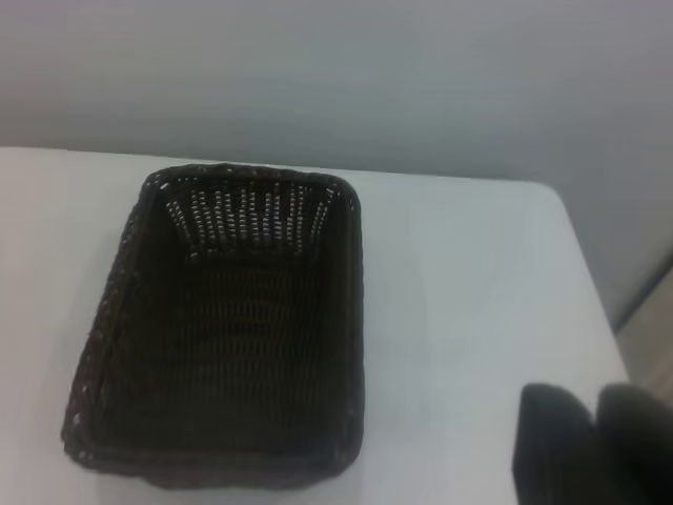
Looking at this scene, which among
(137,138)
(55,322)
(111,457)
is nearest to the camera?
(111,457)

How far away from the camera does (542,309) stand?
2.142ft

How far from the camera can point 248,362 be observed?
55.4 centimetres

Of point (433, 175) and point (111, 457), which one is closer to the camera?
point (111, 457)

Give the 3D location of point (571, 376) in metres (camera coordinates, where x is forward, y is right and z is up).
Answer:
(0.602, 0.225, -0.110)

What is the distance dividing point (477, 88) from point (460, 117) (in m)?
0.043

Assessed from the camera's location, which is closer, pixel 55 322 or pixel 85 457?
pixel 85 457

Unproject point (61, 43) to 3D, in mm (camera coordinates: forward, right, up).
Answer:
(710, -296, 236)

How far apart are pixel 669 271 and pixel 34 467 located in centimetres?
90.1

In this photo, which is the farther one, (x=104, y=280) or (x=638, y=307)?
(x=638, y=307)

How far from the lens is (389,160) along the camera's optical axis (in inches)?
32.78

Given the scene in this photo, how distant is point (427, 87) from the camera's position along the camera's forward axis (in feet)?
2.465

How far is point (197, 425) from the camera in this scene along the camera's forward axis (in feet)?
1.677

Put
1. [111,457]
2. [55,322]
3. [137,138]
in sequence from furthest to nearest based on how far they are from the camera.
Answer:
[137,138] → [55,322] → [111,457]

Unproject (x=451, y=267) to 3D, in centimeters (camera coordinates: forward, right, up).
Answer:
(68.1, 12.9, -1.0)

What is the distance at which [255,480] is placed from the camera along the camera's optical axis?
40.9 cm

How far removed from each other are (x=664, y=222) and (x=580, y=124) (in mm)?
234

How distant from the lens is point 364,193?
74.8 centimetres

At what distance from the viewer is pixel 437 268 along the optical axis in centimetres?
67.7

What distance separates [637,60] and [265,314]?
19.76 inches

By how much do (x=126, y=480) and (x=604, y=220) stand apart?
71.6 centimetres

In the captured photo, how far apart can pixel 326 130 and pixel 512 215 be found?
24.8 centimetres

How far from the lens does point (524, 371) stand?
23.59 inches
